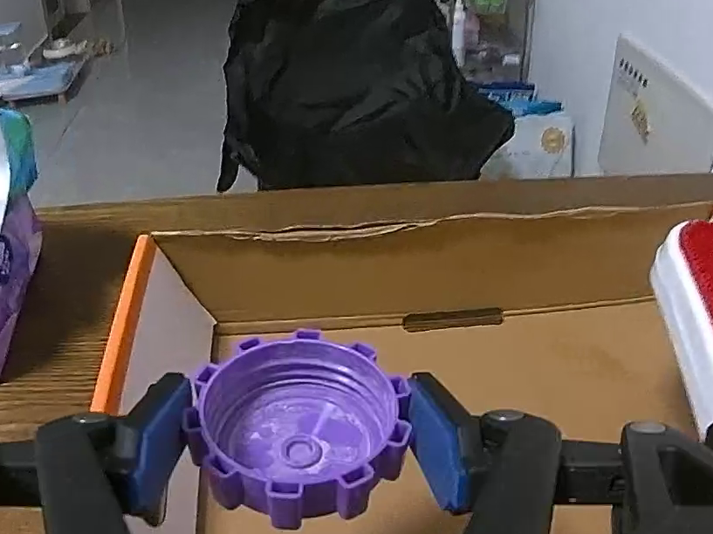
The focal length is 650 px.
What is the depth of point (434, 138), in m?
1.32
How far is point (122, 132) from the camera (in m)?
2.29
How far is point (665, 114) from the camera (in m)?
1.12
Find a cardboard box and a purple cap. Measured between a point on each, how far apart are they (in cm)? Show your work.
Cardboard box: pixel (531, 249), depth: about 34.0 cm
Purple cap: pixel (300, 441), depth: about 14.0 cm
Difference across the image: about 13.1 cm
Depth difference = 34.0 - 14.0 = 20.0 cm
Straight-line distance = sqrt(difference across the image^2 + depth difference^2) = sqrt(13.1^2 + 20.0^2) = 23.9 cm
